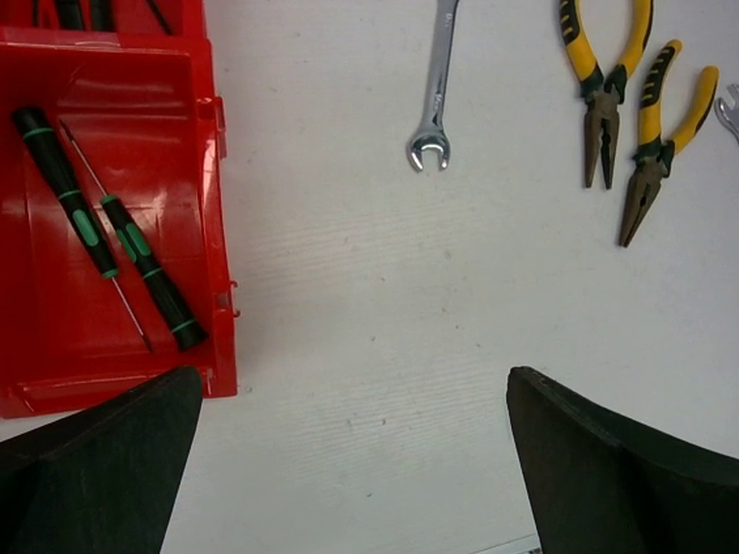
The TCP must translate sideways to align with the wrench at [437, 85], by 5.1 centimeters to the right.
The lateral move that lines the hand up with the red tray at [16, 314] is 17.7 centimeters to the left.
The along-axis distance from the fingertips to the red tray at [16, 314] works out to 8.5 centimeters.
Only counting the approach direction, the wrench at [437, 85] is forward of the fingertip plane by 26.3 centimeters.
